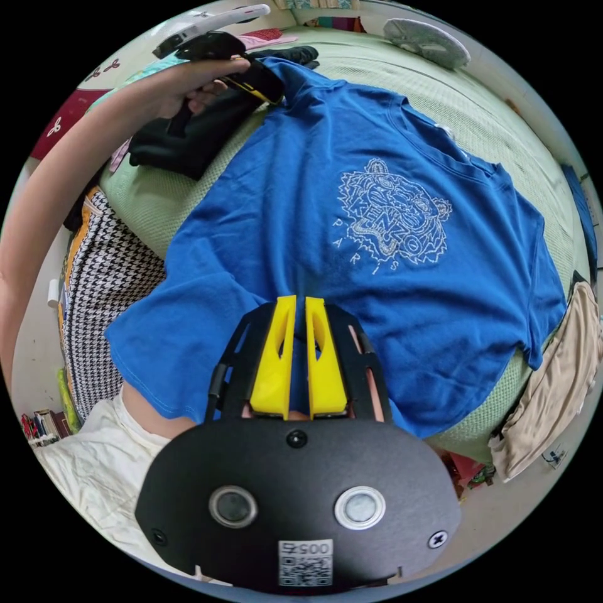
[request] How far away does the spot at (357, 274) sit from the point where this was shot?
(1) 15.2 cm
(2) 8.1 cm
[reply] (1)
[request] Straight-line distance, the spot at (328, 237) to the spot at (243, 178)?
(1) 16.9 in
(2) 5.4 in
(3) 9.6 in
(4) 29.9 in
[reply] (2)
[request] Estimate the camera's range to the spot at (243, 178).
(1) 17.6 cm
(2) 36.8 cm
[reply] (1)
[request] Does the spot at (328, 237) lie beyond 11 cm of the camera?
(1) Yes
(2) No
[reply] (1)
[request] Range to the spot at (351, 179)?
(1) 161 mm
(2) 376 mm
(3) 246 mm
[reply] (1)
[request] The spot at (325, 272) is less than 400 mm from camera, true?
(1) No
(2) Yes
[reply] (2)
